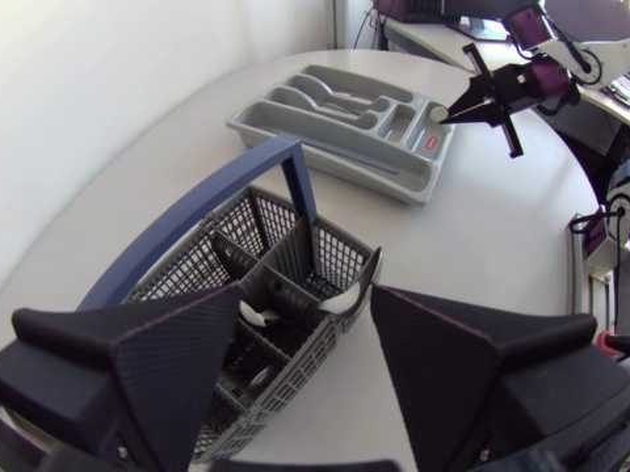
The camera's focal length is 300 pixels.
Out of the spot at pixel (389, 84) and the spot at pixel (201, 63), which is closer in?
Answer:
The spot at pixel (389, 84)
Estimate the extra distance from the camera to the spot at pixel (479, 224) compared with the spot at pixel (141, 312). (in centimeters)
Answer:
Approximately 33.7 cm
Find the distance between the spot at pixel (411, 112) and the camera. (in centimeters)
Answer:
Approximately 50.3 cm
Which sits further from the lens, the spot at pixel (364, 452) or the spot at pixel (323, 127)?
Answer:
The spot at pixel (323, 127)
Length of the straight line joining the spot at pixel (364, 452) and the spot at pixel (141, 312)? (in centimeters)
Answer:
Approximately 29.0 cm
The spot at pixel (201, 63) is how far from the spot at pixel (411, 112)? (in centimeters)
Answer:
Approximately 56.2 cm
